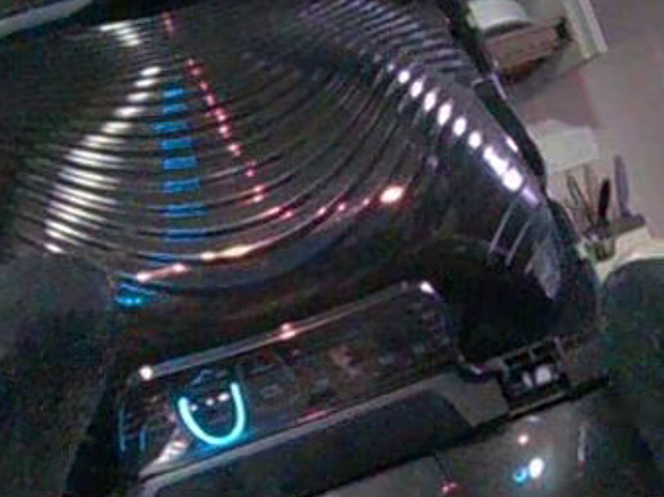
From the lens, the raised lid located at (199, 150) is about 54.7cm away.
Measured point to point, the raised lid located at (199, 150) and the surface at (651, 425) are 48.0cm apart.
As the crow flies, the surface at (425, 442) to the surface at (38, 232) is 30.6cm.
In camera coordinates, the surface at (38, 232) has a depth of 51.9cm.
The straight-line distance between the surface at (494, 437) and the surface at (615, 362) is 50.9cm.
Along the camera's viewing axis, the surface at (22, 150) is 54.2cm out.
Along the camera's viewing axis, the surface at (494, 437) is 58.8cm out.
